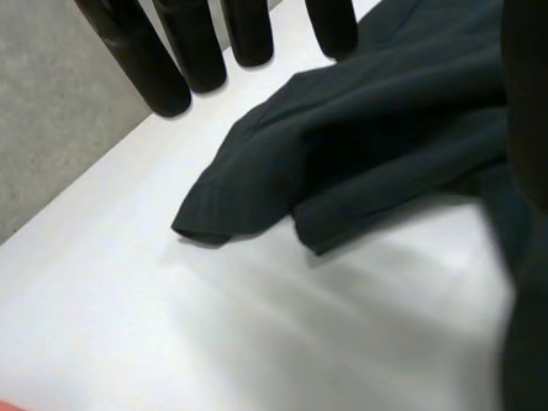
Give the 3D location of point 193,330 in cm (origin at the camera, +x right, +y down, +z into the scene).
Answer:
(-4.6, 7.2, 29.1)

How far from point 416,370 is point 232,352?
103 mm

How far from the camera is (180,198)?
42.8cm

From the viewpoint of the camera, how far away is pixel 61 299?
1.346 ft

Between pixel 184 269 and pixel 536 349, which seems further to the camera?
pixel 184 269

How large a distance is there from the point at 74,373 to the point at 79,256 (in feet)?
0.50

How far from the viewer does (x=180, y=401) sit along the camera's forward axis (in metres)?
0.26

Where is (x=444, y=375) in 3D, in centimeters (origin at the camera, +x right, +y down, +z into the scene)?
(6.7, 6.7, 18.7)

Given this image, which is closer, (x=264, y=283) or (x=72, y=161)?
(x=264, y=283)

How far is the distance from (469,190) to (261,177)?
12.6 cm

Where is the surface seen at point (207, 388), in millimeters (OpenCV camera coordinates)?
(-33, 92, 253)

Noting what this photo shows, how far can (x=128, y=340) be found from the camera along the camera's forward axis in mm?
318

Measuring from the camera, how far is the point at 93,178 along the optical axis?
60.2 centimetres

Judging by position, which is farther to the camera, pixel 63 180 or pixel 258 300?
pixel 63 180

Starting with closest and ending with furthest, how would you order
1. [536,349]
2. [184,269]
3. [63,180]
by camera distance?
1. [536,349]
2. [184,269]
3. [63,180]

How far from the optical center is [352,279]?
0.25m

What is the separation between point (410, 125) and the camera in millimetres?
266

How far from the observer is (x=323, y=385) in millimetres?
215

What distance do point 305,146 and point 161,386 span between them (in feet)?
0.51

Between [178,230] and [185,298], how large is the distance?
6.5 cm

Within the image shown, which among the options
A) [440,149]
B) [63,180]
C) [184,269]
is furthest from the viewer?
[63,180]

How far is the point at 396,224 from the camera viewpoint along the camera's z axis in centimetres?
25.5

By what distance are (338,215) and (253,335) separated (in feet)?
0.26
